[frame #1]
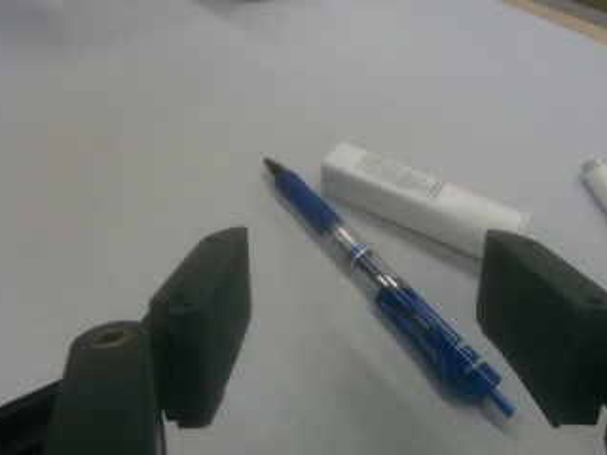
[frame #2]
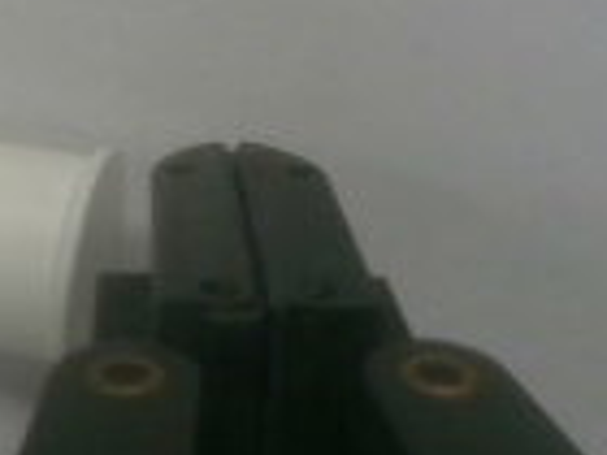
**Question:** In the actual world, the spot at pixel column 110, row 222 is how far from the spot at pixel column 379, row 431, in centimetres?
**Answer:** 3.4cm.

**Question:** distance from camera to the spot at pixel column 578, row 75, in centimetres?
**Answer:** 14.0cm.

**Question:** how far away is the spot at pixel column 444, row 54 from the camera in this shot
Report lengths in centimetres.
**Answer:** 13.8cm.

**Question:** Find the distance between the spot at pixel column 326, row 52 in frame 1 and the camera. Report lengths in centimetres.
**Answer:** 29.2cm.

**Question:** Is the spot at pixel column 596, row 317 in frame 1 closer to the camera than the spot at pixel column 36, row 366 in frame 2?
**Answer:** Yes.

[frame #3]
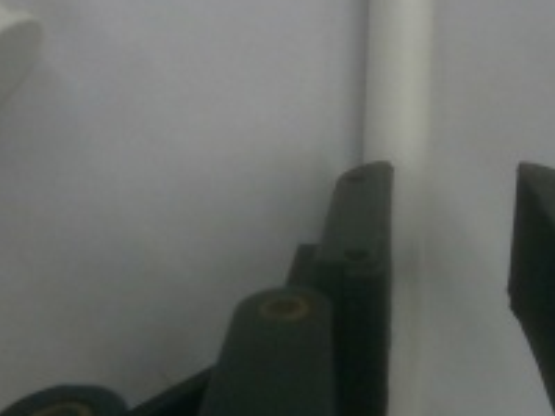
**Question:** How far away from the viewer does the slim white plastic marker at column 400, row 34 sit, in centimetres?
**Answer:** 11.5cm.

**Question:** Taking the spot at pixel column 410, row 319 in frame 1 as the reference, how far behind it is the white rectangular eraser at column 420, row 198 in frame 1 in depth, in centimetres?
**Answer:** 2.2cm.

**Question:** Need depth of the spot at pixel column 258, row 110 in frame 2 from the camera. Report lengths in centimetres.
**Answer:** 13.2cm.

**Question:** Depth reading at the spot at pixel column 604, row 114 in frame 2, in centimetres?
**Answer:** 13.8cm.

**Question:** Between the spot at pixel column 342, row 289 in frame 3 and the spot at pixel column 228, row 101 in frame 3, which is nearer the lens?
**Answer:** The spot at pixel column 342, row 289 in frame 3.

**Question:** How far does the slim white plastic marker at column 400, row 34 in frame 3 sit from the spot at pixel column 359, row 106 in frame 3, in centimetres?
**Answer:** 1.7cm.

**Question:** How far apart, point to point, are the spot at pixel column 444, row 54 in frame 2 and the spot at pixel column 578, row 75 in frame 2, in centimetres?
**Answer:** 1.9cm.

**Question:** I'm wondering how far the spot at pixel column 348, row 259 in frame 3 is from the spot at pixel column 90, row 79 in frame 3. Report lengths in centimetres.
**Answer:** 6.3cm.

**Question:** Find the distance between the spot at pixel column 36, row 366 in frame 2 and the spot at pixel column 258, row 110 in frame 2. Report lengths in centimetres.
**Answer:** 4.6cm.

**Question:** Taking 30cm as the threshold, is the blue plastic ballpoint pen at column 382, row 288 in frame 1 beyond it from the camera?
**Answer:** No.

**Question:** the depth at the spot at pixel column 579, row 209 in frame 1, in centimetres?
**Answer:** 19.5cm.

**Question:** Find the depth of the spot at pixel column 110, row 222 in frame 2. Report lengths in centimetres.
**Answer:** 8.9cm.

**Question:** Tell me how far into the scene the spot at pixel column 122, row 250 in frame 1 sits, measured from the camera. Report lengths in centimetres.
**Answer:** 17.3cm.

